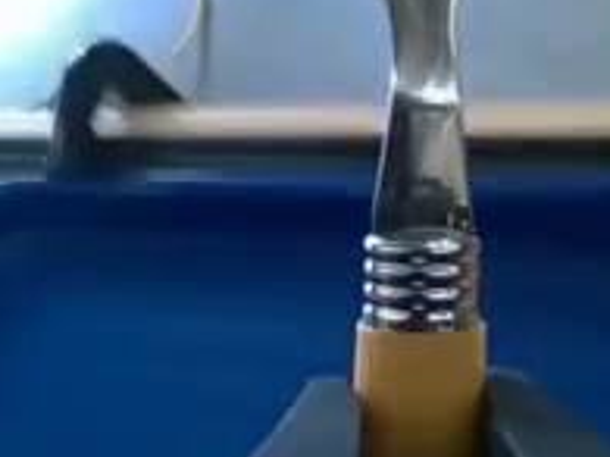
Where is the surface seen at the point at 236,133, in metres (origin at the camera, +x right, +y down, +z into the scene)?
(-0.033, -0.045, 0.485)

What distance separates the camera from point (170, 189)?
1.594 ft

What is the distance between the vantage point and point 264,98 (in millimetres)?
1749

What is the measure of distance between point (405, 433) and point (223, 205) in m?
0.378

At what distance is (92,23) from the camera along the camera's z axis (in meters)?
2.083

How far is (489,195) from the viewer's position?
40.0 cm

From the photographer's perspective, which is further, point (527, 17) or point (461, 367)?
point (527, 17)

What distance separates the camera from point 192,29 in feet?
6.327

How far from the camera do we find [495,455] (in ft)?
0.275

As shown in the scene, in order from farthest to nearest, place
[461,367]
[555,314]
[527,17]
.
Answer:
[527,17] > [555,314] > [461,367]

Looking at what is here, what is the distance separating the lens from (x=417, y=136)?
0.104 meters

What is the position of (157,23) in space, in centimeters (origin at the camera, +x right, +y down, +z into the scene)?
(-28.6, -39.9, 198.8)

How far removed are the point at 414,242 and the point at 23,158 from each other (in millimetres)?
479

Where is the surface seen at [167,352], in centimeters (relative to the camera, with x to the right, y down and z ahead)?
(-6.3, 5.7, 46.4)

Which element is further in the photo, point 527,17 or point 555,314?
point 527,17

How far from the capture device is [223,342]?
45.2 cm

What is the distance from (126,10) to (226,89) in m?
0.378

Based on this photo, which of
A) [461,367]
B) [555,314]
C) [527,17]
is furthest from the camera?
[527,17]

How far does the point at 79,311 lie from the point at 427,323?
41.8 cm

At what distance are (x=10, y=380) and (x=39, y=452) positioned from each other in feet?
0.152

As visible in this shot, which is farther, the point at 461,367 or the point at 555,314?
the point at 555,314

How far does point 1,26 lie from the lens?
2.222 m

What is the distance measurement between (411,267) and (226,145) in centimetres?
39.2
